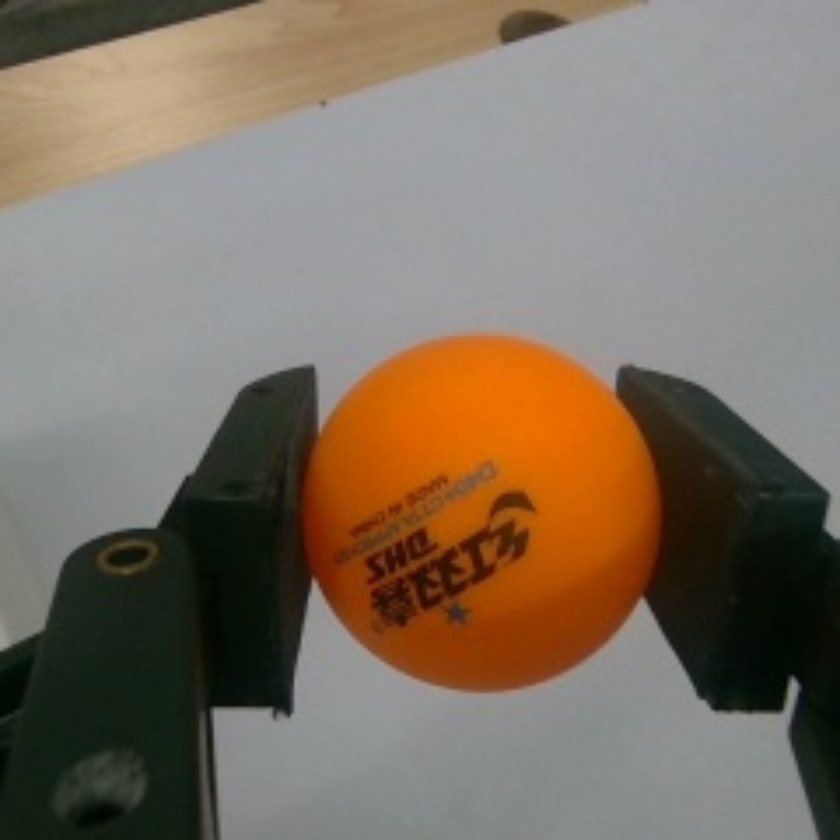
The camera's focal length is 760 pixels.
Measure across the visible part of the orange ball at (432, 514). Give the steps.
Physical size ≈ 4.1 cm
Edge pixels: (306, 514), (659, 514)
Size in the image = 659 - 306 = 353 px
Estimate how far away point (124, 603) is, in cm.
6.6
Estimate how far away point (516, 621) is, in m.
0.080
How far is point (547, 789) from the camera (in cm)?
21.7
